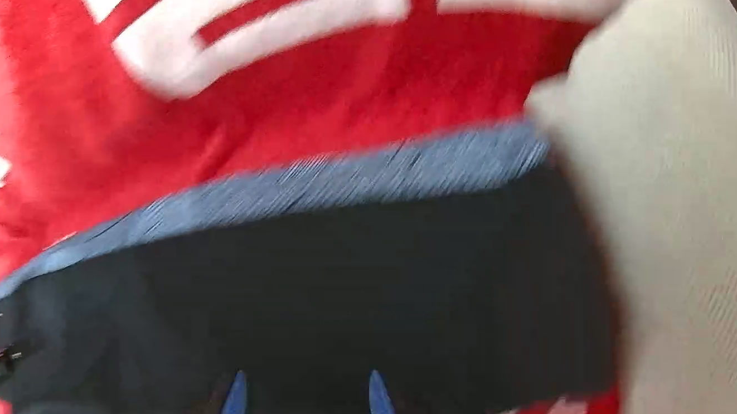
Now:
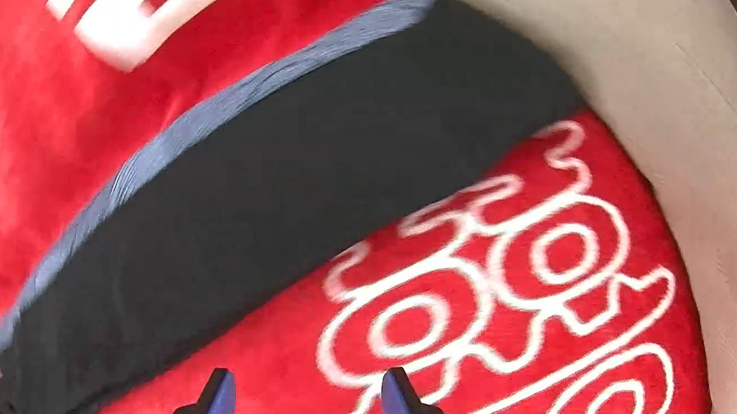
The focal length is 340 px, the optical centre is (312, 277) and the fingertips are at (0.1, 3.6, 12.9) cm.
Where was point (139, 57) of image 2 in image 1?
[183, 90]
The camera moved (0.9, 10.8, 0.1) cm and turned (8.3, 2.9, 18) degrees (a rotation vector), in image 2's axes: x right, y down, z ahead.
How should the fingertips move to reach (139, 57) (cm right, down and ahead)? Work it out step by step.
In image 1: (183, 90)
Lens distortion: too large to triangulate
Depth by eye ~ 18.3 cm
Right of the camera ~ -12.4 cm
Down from the camera ~ -15.9 cm
From the fingertips = (right, down, depth) - fingertips = (-12.4, -15.9, 18.3) - (0.1, 3.6, 12.9) = (-12.5, -19.5, 5.4) cm
If I closed now, would that point be between the fingertips? no
